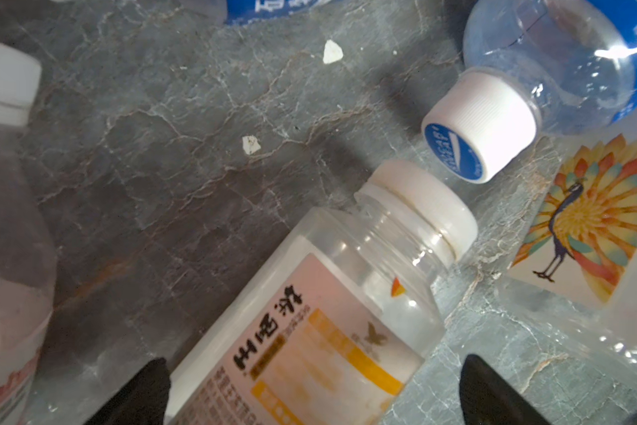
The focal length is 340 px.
**Question:** Fingertips to the beige-orange label at [336, 302]: how far, in inches? Leave out the unit.
**Answer:** 1.0

